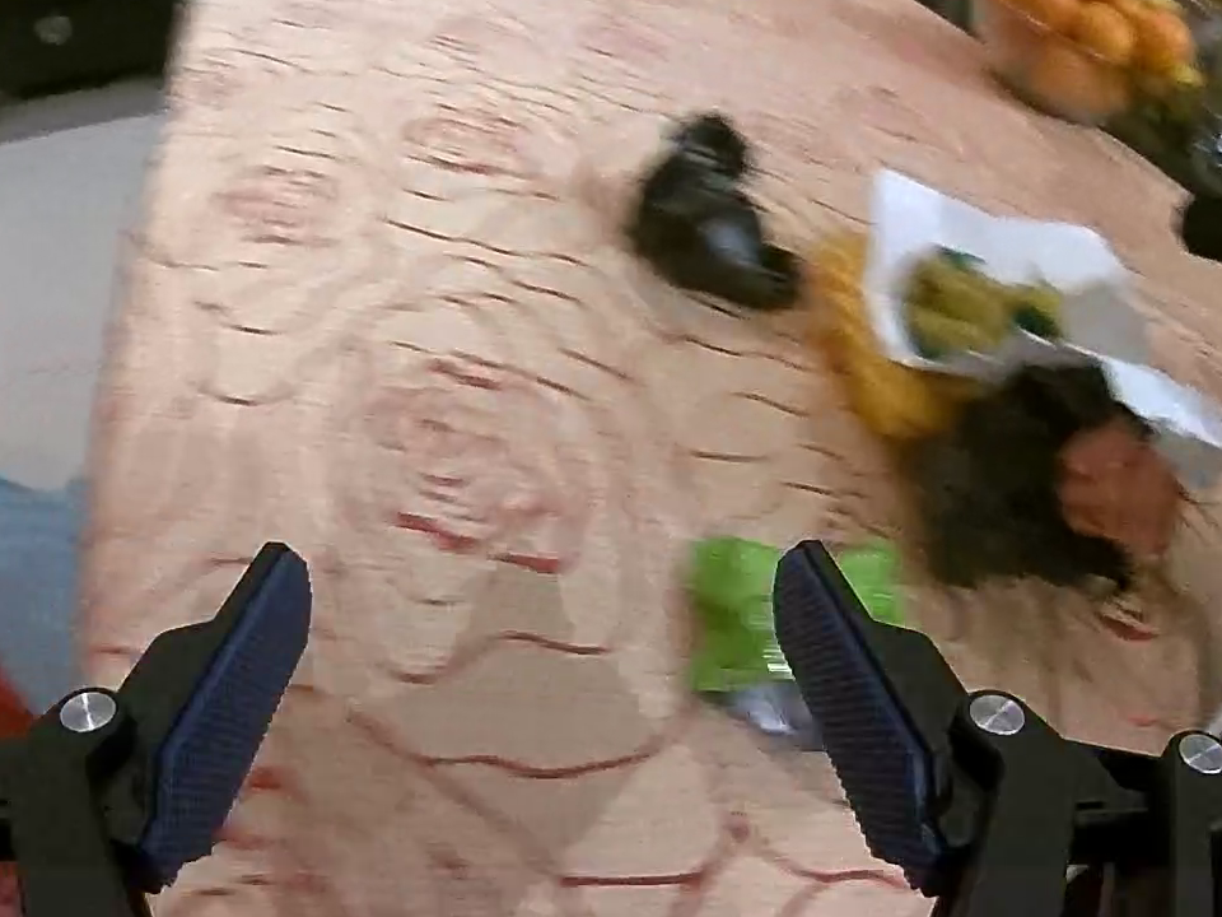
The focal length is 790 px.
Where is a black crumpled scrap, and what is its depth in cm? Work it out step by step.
Location: (710, 218)
Edge pixels: (665, 140), (737, 306)
Size in pixels = sqrt((737 - 665)^2 + (306 - 140)^2) = 181 px
Real size: about 6.5 cm
Distance from the camera = focal length * real size / size in pixels = 790 * 6.5 / 181 = 28.4 cm
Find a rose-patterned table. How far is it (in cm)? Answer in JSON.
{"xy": [434, 226], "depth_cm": 30.4}
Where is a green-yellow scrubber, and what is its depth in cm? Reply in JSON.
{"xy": [971, 301], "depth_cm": 22.2}
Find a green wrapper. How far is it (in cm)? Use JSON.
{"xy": [736, 622], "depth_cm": 17.2}
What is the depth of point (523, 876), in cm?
13.7
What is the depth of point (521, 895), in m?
0.134
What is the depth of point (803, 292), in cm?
29.1
